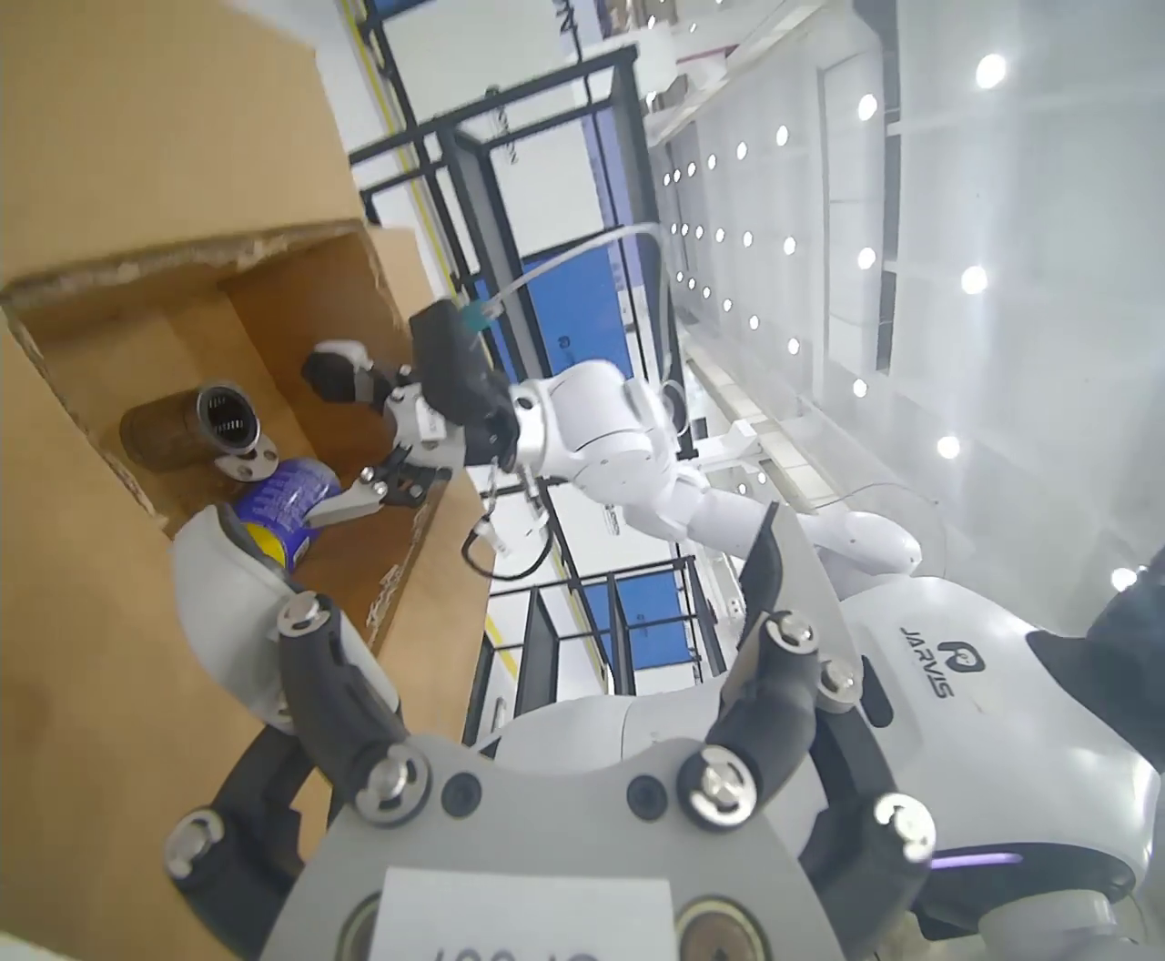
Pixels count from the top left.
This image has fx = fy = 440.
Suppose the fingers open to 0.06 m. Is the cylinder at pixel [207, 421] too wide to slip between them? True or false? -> False
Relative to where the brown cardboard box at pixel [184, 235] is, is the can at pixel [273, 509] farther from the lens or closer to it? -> Farther
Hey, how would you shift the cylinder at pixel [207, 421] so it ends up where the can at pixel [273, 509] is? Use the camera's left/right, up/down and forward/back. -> 0.009 m right / 0.060 m down / 0.056 m forward
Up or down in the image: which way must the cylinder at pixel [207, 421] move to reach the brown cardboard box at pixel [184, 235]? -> Up
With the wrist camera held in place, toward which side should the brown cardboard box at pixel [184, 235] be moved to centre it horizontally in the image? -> Right
